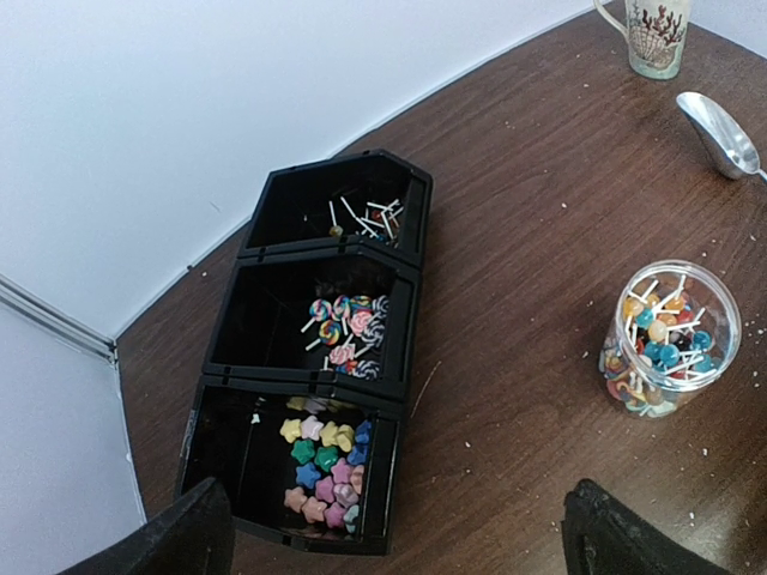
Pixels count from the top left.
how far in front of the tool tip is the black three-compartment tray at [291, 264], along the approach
0.277 metres
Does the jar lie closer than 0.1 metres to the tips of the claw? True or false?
false
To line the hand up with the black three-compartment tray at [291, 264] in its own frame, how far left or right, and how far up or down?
left 0.098 metres, then down 0.032 metres
